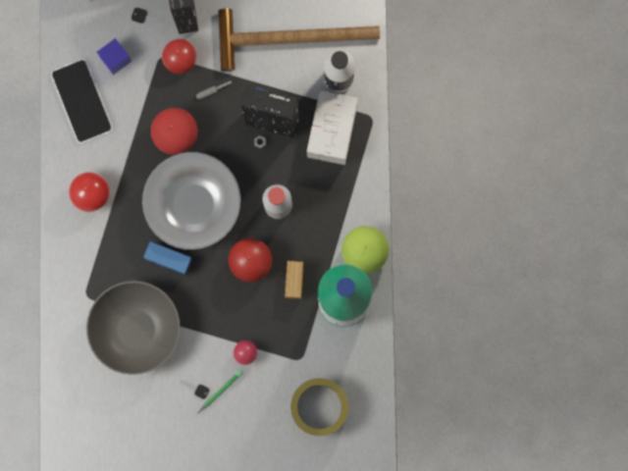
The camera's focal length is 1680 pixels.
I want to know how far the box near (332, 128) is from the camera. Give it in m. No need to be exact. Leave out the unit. 2.9
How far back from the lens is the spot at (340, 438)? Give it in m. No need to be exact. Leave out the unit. 2.9
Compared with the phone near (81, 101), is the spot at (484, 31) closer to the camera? no
